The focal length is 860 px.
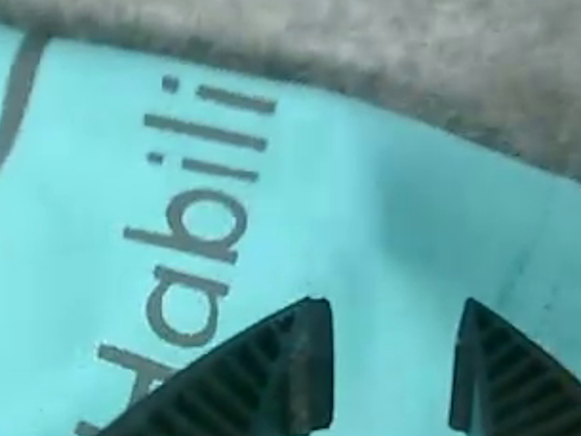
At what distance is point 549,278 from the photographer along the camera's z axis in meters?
0.141

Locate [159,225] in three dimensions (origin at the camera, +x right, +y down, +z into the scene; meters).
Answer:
(-0.021, 0.001, 0.145)

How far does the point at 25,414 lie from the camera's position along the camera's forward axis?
0.515 ft

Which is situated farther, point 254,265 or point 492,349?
point 254,265

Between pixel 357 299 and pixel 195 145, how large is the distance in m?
0.036

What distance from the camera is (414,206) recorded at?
137 millimetres

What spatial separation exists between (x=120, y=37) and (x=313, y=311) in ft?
0.178

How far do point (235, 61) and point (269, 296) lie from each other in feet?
0.128

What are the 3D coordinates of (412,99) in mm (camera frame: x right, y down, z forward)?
(20, -19, 140)

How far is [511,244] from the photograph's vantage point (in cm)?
14.0

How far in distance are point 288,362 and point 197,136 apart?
4.3 centimetres

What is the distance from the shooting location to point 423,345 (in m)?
0.144

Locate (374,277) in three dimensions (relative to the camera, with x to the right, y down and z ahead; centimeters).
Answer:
(1.4, 1.0, 14.0)

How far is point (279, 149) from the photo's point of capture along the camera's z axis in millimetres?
138

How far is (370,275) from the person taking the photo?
14.0 cm

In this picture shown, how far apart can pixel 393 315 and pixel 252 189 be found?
0.102 ft

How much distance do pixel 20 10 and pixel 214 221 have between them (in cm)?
4.4

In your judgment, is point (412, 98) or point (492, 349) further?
point (412, 98)

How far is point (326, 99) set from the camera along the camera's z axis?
0.137 meters

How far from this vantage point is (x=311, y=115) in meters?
0.137
